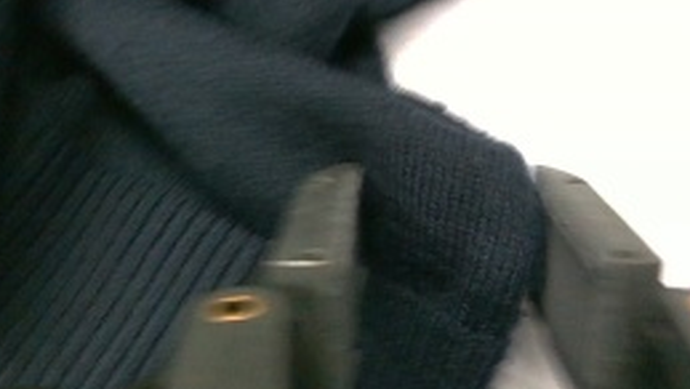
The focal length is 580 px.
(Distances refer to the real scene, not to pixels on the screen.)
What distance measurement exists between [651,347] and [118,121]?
0.394 feet

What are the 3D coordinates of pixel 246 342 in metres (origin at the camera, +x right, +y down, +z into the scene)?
(-0.010, 0.016, 0.064)

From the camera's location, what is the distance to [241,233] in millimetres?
118

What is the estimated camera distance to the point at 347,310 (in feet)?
0.254

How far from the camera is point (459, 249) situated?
0.095 meters

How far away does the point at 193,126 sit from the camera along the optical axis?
0.122 metres

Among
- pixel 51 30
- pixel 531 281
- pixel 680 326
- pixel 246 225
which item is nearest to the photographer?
pixel 680 326

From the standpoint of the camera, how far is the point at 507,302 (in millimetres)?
93

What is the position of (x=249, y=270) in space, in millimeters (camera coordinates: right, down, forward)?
(-17, 14, 108)

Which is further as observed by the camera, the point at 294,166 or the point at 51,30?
the point at 51,30

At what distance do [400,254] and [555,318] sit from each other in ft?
0.095

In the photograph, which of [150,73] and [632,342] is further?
[150,73]

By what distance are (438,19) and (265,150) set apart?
70 mm

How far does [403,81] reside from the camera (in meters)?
0.148

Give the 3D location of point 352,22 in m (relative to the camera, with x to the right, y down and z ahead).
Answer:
(0.002, -0.044, 0.148)

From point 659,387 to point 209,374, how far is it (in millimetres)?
54

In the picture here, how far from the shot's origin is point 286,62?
0.123 metres

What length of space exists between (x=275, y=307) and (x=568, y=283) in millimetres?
42

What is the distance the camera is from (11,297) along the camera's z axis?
4.56 inches

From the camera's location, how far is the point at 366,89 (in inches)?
4.42

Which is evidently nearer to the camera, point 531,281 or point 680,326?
point 680,326

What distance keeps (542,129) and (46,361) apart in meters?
0.116

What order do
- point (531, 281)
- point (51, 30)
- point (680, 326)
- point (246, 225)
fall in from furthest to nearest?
1. point (51, 30)
2. point (246, 225)
3. point (531, 281)
4. point (680, 326)
